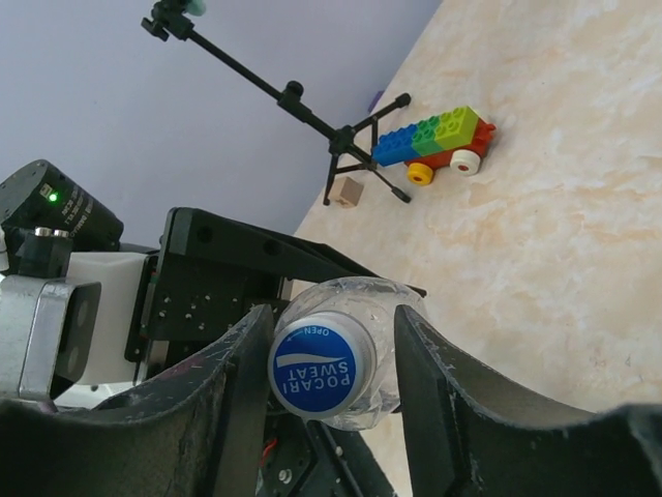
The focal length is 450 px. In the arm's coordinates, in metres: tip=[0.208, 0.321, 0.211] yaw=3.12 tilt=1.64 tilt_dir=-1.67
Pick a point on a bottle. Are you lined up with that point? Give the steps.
Bottle: at (332, 351)
Going straight down, the gripper lands at: (607, 465)
Gap right in the image ≈ 0.006 m (measured in the arm's xy plane; from this camera angle, the point appears left of the landing spot)
Gap up in the image ≈ -0.021 m (measured in the arm's xy plane; from this camera angle, the point appears above the landing spot)
Image right, in the arm's axes = (cos(yaw), sin(yaw)) = (cos(3.12), sin(3.12)) = (-1.000, 0.022)
Image up, in the arm's axes = (-sin(yaw), cos(yaw)) = (-0.022, -1.000)
Move = gap right × image right + gap up × image up = 0.006 × (-1.000, 0.022) + (-0.021) × (-0.022, -1.000) = (-0.006, 0.021) m
Target = tip + move = (0.208, 0.321) + (-0.006, 0.021) = (0.202, 0.342) m
Distance to move = √((-0.006)² + 0.021²) = 0.022 m
Lined up (within 0.02 m)? 0.022 ≥ 0.02, so no
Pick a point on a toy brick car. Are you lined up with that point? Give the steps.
Toy brick car: at (445, 140)
Going straight down, the gripper lands at: (607, 465)
Gap right in the image ≈ -0.008 m
Gap up in the image ≈ 0.290 m
Image right, in the arm's axes = (cos(yaw), sin(yaw)) = (cos(3.12), sin(3.12)) = (-1.000, 0.022)
Image up, in the arm's axes = (-sin(yaw), cos(yaw)) = (-0.022, -1.000)
Move = gap right × image right + gap up × image up = -0.008 × (-1.000, 0.022) + 0.290 × (-0.022, -1.000) = (0.002, -0.290) m
Target = tip + move = (0.208, 0.321) + (0.002, -0.290) = (0.210, 0.031) m
Distance to move = √(0.002² + (-0.290)²) = 0.290 m
Lined up (within 0.02 m)? 0.290 ≥ 0.02, so no
